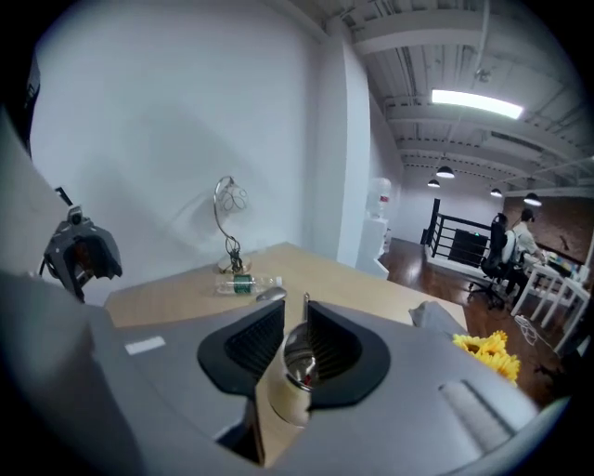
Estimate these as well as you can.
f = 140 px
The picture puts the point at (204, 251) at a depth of 0.599 meters.
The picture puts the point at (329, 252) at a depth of 1.123 meters.
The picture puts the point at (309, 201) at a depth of 1.076 meters.
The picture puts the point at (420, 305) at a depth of 0.349 meters.
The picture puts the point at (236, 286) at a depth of 0.428 meters.
